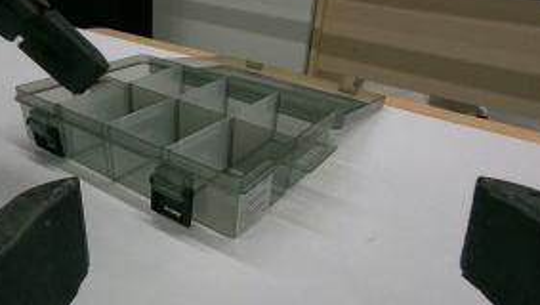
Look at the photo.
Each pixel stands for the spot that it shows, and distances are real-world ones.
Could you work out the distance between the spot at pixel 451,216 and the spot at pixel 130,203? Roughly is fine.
I'd say 20 centimetres.
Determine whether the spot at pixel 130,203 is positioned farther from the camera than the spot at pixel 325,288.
yes
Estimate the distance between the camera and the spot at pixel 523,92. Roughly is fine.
129 centimetres.
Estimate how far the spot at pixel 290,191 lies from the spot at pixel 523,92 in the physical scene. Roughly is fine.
Around 127 centimetres, point to point.
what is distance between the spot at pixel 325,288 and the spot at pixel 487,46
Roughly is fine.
About 131 centimetres apart.
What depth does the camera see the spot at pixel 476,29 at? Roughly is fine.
That's 129 centimetres.
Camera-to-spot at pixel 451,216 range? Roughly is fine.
It's roughly 27 centimetres from the lens.
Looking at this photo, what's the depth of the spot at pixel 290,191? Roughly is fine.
About 27 centimetres.
